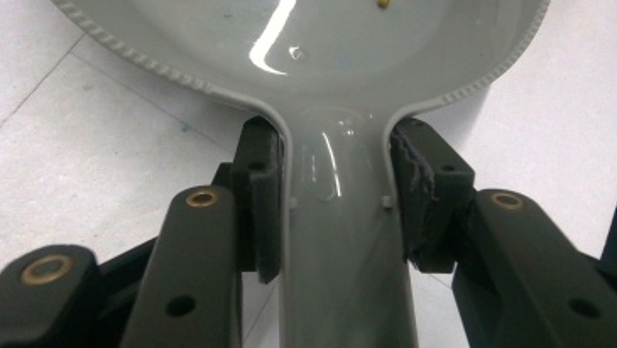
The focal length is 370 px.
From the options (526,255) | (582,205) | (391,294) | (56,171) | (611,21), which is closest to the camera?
(526,255)

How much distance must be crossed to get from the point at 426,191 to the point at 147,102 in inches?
3.51

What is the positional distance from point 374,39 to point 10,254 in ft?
0.422

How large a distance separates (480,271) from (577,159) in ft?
0.364

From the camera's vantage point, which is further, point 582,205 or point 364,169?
point 582,205

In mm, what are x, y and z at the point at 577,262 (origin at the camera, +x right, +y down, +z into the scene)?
(44, 15, 59)

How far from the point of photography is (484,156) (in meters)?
0.138

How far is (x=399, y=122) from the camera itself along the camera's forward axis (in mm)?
101

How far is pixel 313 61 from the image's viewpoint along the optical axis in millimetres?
121

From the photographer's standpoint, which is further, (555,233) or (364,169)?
(364,169)

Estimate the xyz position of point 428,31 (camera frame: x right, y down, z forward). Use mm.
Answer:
(44, -52, 135)

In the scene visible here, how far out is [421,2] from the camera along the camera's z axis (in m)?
0.138

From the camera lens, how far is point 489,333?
6.6cm

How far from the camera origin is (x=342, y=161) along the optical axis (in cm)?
9.6

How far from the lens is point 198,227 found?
6.7 cm

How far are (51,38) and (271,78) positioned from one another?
69 millimetres

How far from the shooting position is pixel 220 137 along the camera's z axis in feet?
0.389

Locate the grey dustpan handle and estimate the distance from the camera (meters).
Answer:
(343, 255), 0.087 meters
